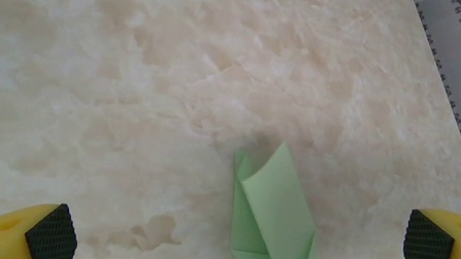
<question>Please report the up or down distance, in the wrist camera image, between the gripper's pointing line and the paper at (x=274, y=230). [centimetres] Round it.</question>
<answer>down: 24 cm</answer>
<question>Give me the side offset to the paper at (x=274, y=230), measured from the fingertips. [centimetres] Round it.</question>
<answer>right: 3 cm</answer>
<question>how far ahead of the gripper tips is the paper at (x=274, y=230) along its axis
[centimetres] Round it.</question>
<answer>22 cm</answer>
